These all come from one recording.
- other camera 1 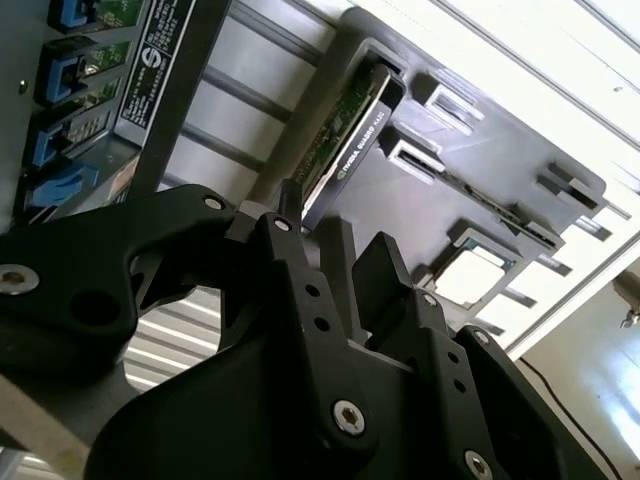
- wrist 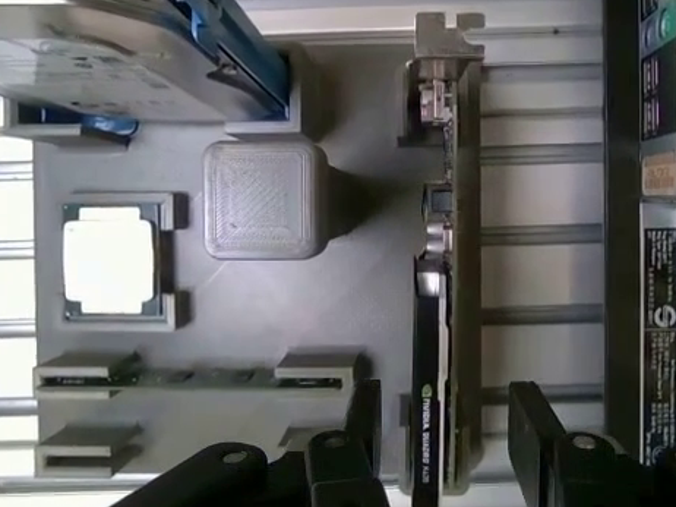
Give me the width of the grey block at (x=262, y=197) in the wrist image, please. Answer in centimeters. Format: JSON {"result_cm": 3.0}
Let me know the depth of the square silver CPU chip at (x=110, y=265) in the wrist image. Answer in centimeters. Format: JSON {"result_cm": 26.5}
